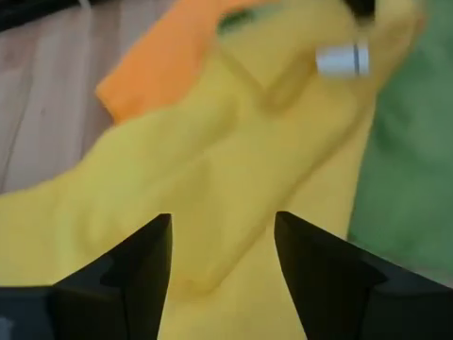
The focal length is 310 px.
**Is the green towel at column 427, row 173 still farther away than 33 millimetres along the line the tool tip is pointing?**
yes

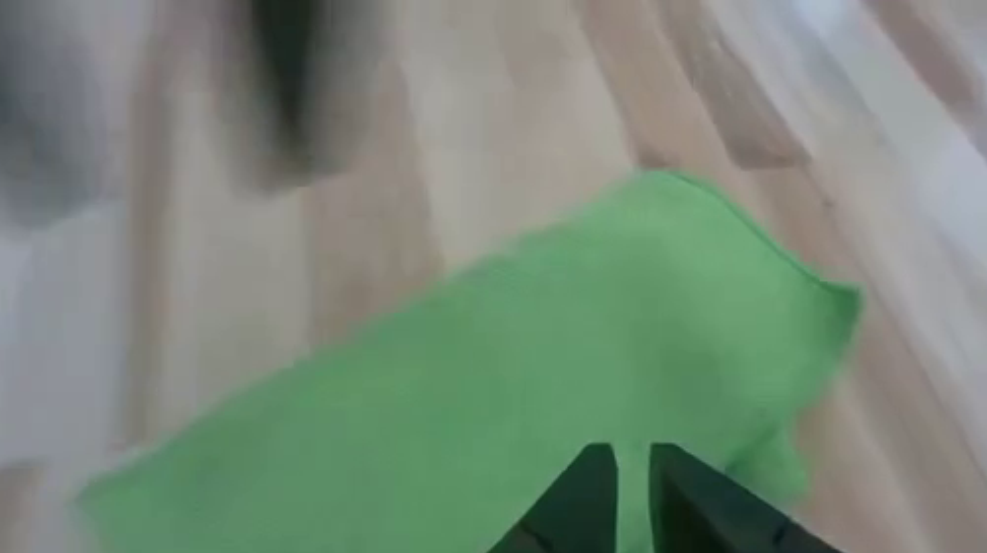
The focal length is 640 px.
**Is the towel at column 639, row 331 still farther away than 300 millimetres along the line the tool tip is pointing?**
no

